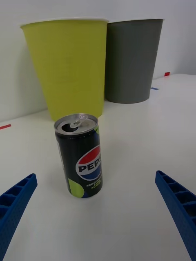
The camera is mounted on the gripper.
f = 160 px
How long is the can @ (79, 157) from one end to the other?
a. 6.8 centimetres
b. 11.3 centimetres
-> b
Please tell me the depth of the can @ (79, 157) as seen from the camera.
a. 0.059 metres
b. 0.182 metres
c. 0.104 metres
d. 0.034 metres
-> b
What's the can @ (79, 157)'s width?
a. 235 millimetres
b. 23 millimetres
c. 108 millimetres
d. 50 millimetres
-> d
